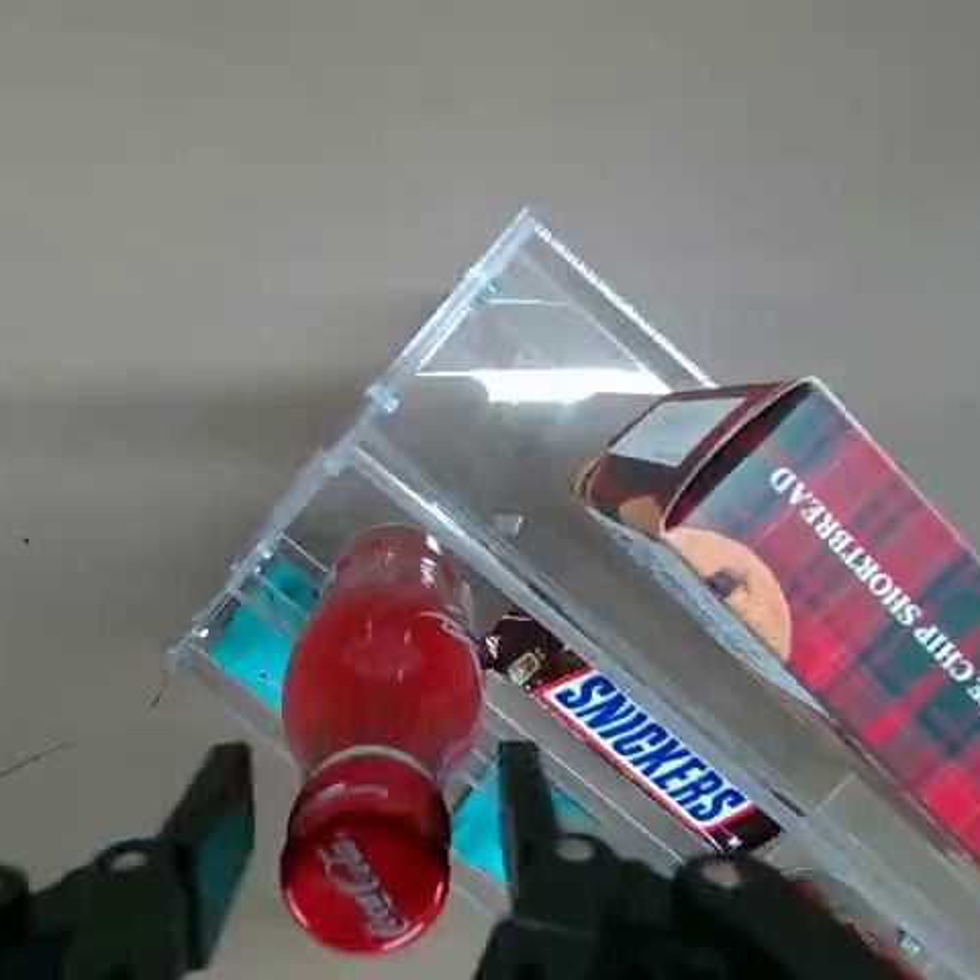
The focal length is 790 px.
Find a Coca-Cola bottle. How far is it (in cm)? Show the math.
Location: (380, 695)
Edges: (286, 737), (474, 740)
Size in pixels = sqrt((474 - 286)^2 + (740 - 737)^2) = 188 px
True size ≈ 4.2 cm
Depth = focal length * true size / size in pixels = 790 * 4.2 / 188 = 17.6 cm
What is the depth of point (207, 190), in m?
0.360
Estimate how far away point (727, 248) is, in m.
0.369
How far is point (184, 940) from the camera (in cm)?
10.9
